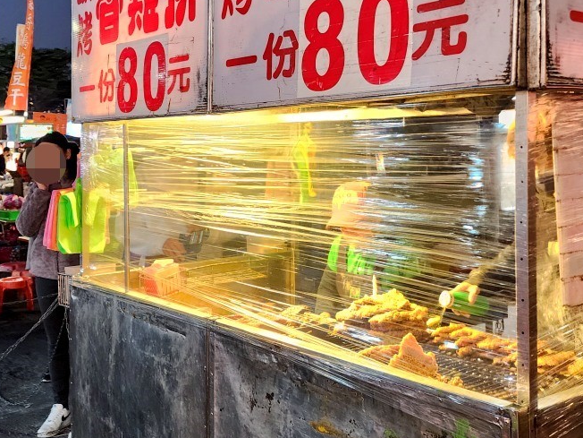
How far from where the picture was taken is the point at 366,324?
331 cm

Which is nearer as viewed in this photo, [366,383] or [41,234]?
[366,383]

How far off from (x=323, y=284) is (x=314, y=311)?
17cm

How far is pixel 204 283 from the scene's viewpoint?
405 centimetres

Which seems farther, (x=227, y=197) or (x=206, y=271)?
(x=206, y=271)

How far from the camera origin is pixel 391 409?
2.28 meters

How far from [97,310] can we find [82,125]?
118 cm

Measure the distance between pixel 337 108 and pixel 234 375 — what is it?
1.34 meters

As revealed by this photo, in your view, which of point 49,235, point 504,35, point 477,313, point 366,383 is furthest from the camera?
point 49,235

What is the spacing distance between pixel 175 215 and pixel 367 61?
78.8 inches

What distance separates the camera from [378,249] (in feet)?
9.04

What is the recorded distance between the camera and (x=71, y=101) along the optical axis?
4180 millimetres

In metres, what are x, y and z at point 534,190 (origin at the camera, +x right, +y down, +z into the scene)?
(0.71, -0.09, 1.92)

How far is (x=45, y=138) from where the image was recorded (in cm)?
555

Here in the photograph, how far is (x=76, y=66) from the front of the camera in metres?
4.20

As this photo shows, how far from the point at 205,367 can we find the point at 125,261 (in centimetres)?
104

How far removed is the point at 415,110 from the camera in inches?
124

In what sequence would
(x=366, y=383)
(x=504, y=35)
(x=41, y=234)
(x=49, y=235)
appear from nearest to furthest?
(x=504, y=35), (x=366, y=383), (x=49, y=235), (x=41, y=234)

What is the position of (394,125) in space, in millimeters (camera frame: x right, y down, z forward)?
(458, -414, 2902)

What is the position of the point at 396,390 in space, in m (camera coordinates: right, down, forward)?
(0.35, 0.55, 2.23)

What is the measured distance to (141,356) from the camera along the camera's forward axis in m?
3.51

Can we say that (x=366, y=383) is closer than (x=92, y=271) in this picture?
Yes

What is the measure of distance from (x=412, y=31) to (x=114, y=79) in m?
2.20
